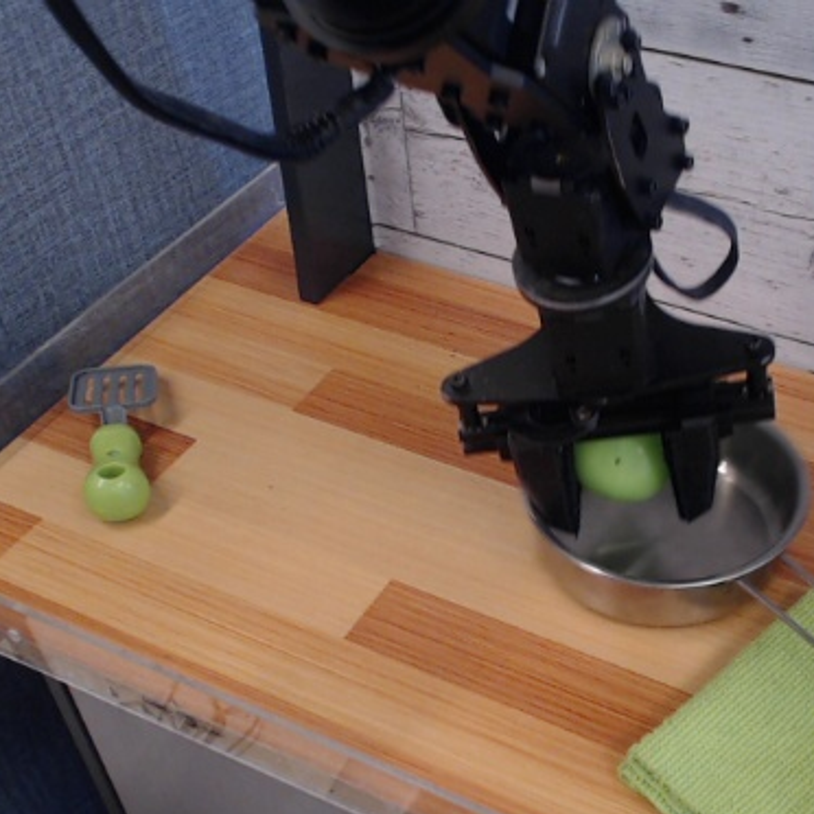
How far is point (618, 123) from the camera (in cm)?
31.8
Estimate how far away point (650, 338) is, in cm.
41.1
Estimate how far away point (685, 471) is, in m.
0.425
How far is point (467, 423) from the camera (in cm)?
42.3
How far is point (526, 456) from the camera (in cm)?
41.8
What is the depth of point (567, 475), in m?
0.448
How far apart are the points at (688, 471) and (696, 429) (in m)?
0.020
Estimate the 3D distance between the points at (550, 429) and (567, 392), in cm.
2.2
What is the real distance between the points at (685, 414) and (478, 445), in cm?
6.8
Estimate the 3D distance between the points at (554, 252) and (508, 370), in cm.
6.1
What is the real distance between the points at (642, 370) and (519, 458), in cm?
5.1
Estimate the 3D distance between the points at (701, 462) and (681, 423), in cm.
1.7
